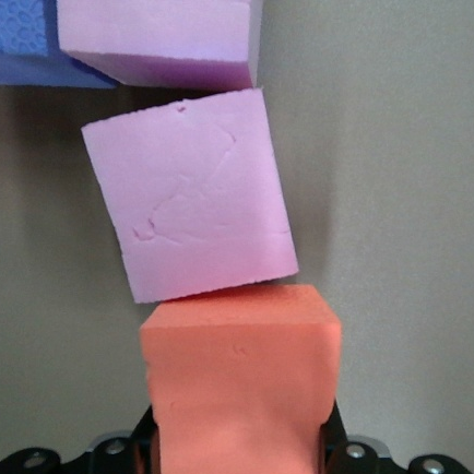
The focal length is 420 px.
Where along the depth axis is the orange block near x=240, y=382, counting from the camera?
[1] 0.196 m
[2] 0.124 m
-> 2
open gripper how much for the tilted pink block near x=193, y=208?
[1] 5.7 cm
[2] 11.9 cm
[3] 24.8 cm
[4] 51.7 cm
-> 1
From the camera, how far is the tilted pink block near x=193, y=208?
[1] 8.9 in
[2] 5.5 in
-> 2
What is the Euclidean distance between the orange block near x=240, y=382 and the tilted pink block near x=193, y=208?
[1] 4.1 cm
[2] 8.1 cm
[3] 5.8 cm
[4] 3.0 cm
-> 3
